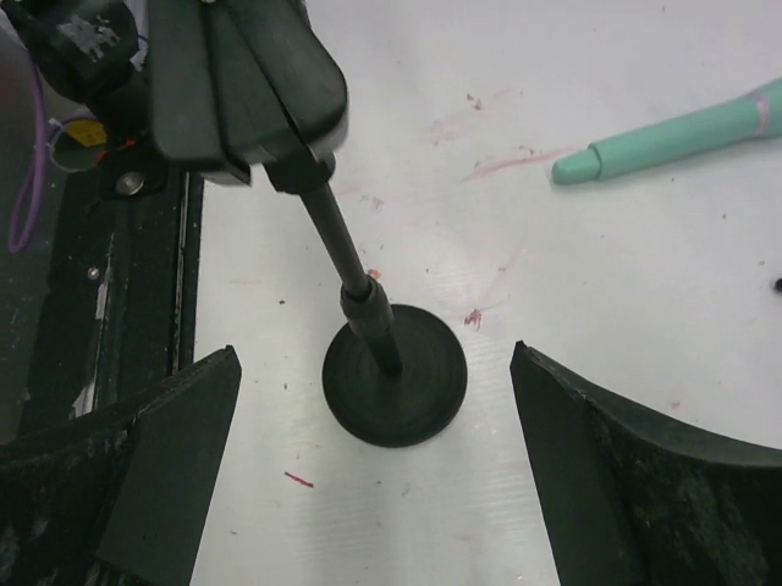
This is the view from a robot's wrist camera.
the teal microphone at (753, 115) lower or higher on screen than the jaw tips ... Higher.
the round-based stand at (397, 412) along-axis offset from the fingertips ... 7.7 cm.
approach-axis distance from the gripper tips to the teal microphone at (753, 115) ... 28.2 cm.
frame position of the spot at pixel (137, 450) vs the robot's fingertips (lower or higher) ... Lower.
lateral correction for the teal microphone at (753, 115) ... Right.
